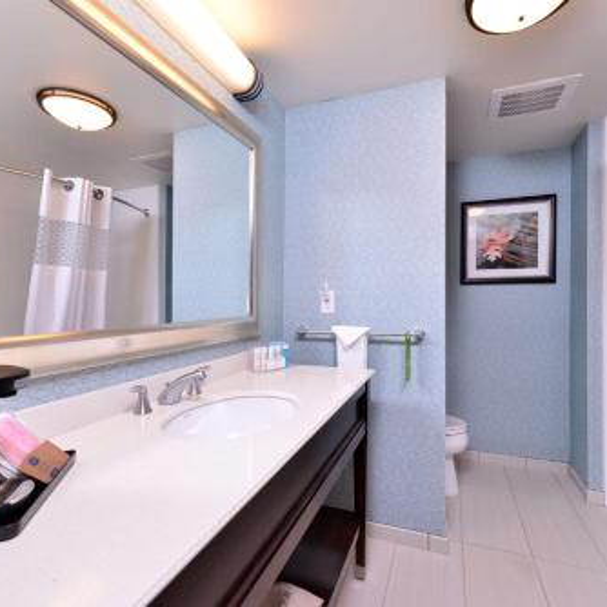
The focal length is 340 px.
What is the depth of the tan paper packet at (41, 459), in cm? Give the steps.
Edges: (57, 445), (28, 477)
Real size ≈ 7.2 cm
Size in the image = √((57 − 28)² + (477 − 445)²) = 43 px
Distance = focal length × real size ÷ size in the image = 340 × 7.2 ÷ 43 = 56.9 cm
